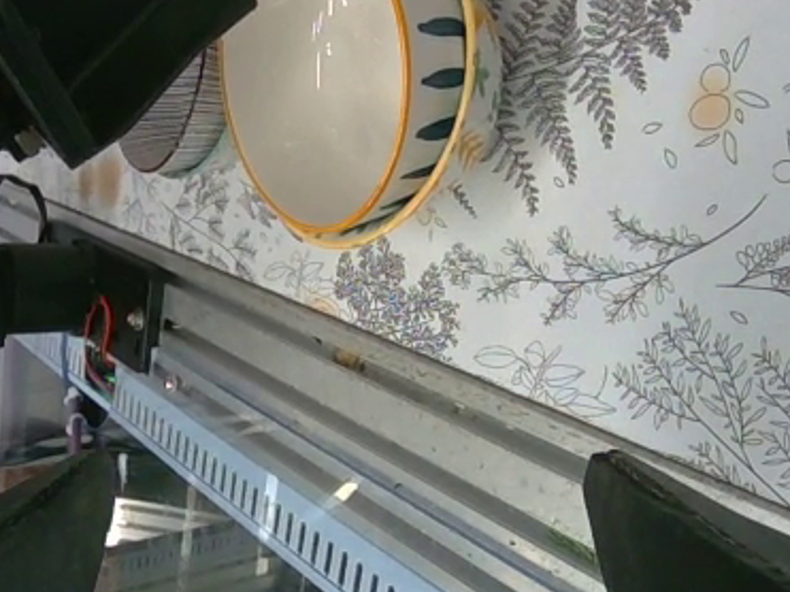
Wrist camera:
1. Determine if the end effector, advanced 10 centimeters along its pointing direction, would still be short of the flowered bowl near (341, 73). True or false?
True
